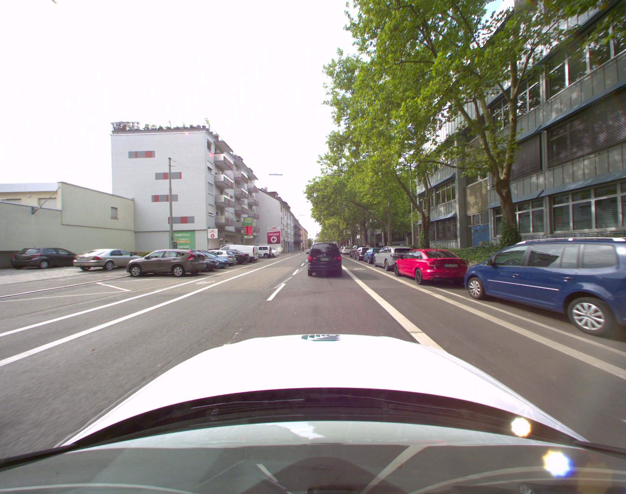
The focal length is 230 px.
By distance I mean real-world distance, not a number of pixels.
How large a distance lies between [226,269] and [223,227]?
18.6m

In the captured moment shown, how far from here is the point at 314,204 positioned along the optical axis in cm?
3059

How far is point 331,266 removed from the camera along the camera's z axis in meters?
11.0

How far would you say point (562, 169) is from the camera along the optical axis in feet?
41.3

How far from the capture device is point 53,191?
73.5 feet

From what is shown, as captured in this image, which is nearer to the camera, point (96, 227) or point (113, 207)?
point (96, 227)

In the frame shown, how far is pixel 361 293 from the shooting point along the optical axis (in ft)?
24.3

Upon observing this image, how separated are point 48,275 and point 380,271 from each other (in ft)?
62.9

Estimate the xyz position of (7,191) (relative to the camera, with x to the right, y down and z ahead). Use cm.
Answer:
(-2918, -503, 2208)

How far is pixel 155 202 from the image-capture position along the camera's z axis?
2964 centimetres

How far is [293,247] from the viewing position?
7897 cm

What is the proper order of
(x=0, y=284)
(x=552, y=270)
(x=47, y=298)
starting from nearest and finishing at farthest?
1. (x=552, y=270)
2. (x=47, y=298)
3. (x=0, y=284)

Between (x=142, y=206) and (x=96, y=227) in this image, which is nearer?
(x=96, y=227)

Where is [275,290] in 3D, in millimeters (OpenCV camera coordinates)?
(-1421, 1515, 7989)

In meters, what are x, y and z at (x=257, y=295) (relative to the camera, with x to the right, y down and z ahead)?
(-1.84, 1.52, 7.25)

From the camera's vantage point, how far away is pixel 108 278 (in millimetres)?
13001

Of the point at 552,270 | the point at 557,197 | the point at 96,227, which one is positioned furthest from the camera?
the point at 96,227

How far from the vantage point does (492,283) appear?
20.0 feet

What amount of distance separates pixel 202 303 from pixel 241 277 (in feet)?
17.6

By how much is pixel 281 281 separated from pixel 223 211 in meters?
28.4

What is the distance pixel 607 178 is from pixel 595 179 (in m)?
0.56

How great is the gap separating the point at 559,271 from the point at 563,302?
59 cm

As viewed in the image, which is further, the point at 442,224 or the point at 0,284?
the point at 442,224
